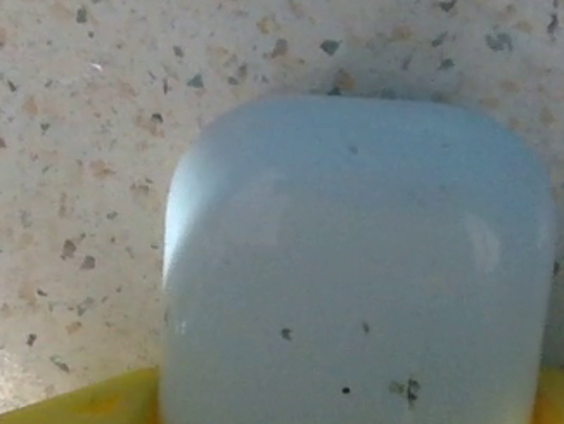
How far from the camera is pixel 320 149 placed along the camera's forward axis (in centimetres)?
7.1

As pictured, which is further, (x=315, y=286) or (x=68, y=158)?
(x=68, y=158)

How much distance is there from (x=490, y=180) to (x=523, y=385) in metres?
0.024

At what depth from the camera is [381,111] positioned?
0.074 metres

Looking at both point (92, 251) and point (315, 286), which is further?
point (92, 251)

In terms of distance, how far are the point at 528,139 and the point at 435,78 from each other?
0.048 feet

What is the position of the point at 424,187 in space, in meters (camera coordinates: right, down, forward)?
(0.015, -0.003, 0.069)

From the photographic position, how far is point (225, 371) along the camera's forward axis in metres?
0.076

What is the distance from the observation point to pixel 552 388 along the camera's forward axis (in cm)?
8.0

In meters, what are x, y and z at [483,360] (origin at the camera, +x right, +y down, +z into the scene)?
(0.022, 0.016, 0.073)

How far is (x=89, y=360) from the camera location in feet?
0.324

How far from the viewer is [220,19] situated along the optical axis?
8.6cm

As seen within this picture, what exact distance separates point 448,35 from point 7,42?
0.057 meters

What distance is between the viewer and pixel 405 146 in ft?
0.234

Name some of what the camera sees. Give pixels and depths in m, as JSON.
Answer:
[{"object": "white case", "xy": [358, 246], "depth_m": 0.070}]

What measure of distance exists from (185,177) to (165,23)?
0.023m

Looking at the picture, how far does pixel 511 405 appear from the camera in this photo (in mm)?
75
